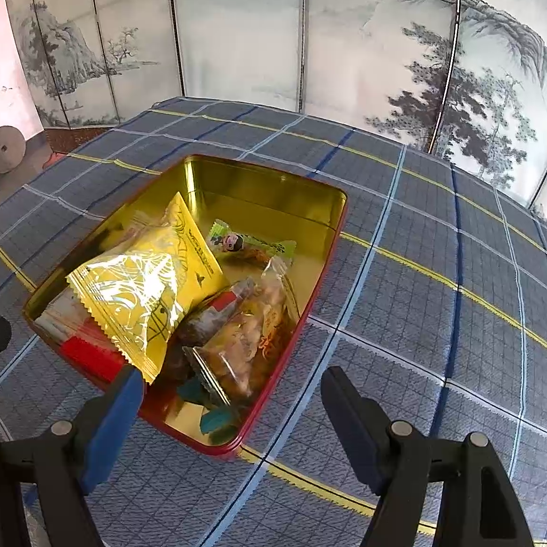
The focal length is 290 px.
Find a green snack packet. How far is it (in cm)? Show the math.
Pixel: (224, 242)
Endpoints: (208, 235), (291, 258)
Size in pixels = √((291 - 208)² + (258 - 235)²) = 86 px
True size ≈ 7.7 cm
Distance = focal length · true size / size in pixels = 290 · 7.7 / 86 = 26.0 cm
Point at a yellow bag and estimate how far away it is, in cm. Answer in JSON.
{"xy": [142, 291], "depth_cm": 14.5}
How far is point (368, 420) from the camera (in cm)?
6.9
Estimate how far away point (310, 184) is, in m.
0.257
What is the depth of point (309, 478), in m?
0.148
